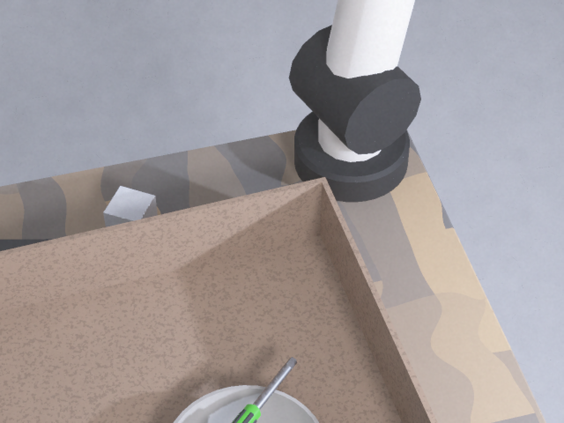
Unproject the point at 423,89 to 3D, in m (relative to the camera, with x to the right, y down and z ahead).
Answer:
(0.267, -0.231, 2.440)

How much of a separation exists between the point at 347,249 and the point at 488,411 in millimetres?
180

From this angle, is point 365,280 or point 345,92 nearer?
point 365,280

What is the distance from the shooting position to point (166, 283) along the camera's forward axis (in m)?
1.158

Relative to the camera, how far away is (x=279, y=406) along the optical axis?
41.09 inches

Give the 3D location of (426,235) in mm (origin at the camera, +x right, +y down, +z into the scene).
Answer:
(134, 23, 1198)

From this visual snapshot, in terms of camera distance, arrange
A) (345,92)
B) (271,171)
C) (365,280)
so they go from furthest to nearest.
1. (271,171)
2. (345,92)
3. (365,280)

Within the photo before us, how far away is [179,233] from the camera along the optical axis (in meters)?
1.134

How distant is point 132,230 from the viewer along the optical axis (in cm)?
111.3

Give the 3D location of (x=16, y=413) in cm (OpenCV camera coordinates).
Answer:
(-22.0, 16.7, 106.6)

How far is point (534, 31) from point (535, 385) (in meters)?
0.848

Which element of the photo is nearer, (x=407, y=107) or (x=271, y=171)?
(x=407, y=107)

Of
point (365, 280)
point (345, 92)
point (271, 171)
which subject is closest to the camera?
point (365, 280)

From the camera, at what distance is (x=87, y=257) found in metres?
1.121

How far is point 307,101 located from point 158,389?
30.2 cm

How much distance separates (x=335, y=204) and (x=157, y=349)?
19.8 cm

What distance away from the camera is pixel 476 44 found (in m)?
2.526

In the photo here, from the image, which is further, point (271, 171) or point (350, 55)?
point (271, 171)

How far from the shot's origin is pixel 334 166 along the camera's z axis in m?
1.210

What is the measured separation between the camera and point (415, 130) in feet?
7.760

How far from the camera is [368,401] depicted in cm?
107.2

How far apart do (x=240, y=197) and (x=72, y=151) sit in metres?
1.257

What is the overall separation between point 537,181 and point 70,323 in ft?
4.335
